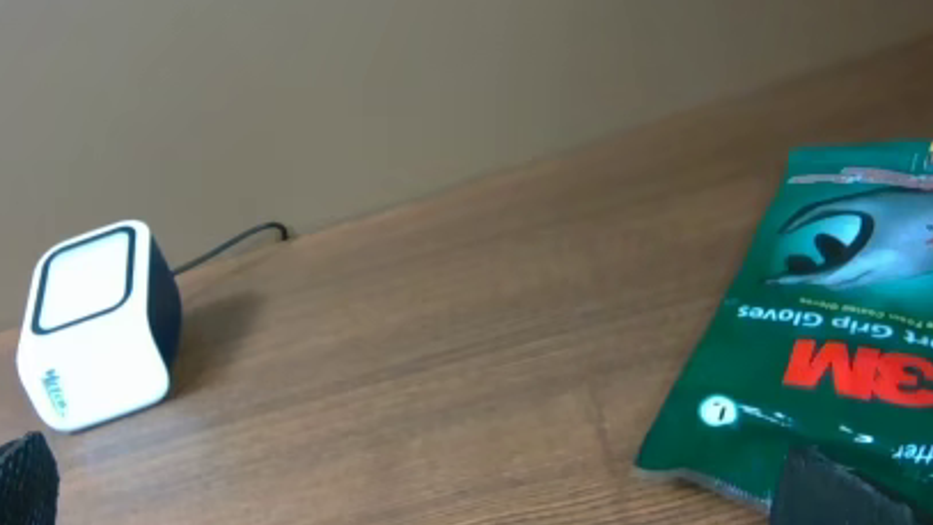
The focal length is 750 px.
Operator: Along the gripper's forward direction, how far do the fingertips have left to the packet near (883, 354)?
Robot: 7.3 inches
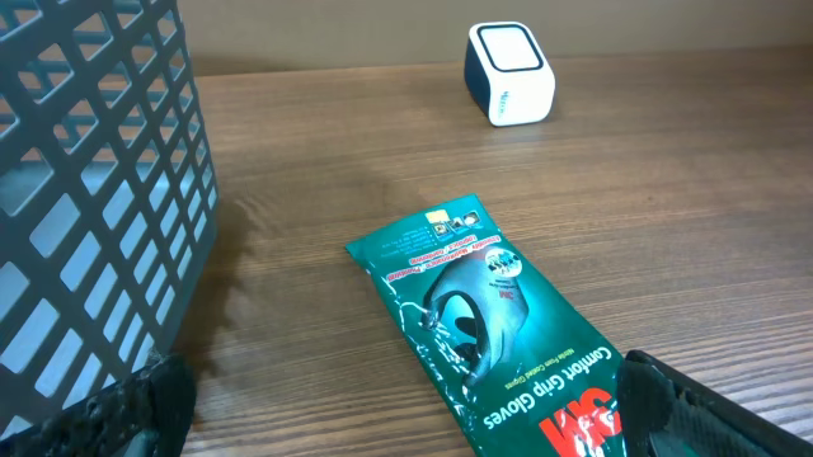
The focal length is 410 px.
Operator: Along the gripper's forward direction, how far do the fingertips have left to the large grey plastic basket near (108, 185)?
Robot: 4.4 inches
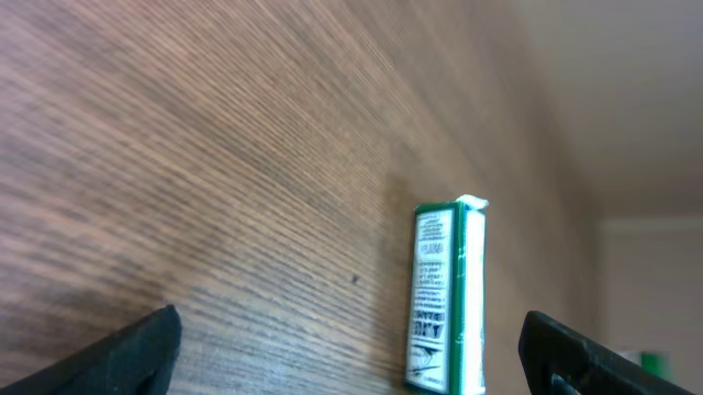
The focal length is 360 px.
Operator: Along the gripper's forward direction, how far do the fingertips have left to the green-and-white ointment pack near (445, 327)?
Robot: 2.1 inches
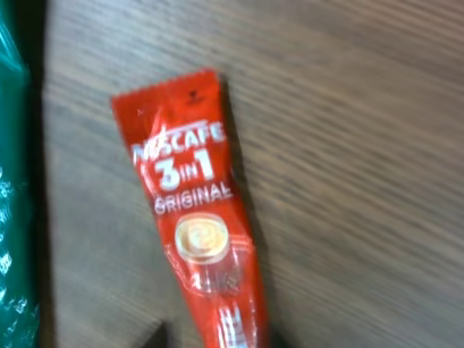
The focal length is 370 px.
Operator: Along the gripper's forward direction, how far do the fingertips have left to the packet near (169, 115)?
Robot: 1.7 inches
